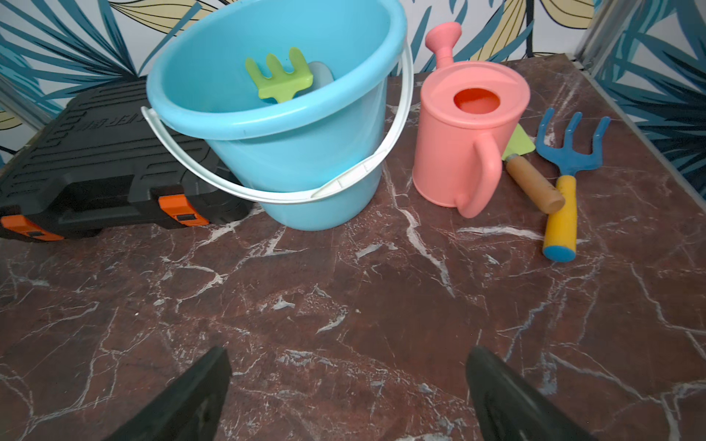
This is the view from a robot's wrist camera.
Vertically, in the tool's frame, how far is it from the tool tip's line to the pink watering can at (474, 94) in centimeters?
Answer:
up by 8.0
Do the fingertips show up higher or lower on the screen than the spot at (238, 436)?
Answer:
higher
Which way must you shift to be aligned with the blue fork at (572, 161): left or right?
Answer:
right
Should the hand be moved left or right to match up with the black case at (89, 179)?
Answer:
left
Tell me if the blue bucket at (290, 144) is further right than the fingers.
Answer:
no
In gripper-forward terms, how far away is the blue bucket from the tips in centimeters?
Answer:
12.3
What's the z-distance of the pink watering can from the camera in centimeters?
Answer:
24.3
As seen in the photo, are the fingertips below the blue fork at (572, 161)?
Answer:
yes
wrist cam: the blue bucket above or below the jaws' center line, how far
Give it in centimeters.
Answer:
up by 5.1
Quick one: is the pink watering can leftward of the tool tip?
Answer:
no
